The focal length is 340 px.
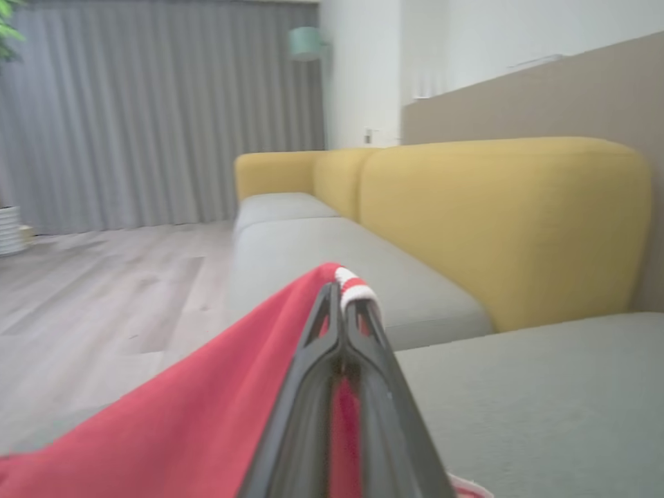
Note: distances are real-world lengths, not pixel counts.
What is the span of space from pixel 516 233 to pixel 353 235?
660 mm

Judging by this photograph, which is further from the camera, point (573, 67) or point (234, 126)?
point (234, 126)

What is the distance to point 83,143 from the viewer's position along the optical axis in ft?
10.884

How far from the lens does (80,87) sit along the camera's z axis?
320.8 cm

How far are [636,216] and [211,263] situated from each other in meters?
2.105

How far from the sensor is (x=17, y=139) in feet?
10.424

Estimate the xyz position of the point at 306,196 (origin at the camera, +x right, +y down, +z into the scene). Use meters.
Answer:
(-0.198, -0.406, 2.624)

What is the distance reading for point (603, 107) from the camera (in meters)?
0.787

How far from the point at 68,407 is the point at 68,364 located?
271mm

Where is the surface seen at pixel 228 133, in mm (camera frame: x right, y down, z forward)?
(-1079, -1212, 3601)

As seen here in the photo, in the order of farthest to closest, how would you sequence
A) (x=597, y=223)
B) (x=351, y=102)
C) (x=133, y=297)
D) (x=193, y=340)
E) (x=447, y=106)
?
(x=351, y=102), (x=133, y=297), (x=447, y=106), (x=193, y=340), (x=597, y=223)

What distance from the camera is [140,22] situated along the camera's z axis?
3207mm

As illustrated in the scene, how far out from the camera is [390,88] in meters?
1.994

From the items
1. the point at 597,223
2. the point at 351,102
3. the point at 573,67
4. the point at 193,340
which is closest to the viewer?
the point at 597,223

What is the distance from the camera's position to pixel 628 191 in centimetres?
64.3

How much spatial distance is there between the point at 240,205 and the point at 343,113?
1.243 m

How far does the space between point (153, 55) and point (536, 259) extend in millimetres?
3865

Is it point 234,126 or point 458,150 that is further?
point 234,126

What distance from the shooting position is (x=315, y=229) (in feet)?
4.579

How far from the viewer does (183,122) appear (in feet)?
11.420

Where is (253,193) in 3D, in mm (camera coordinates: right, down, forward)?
(-658, -467, 2881)

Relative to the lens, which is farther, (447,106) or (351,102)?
(351,102)

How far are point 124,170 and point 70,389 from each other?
3006 mm
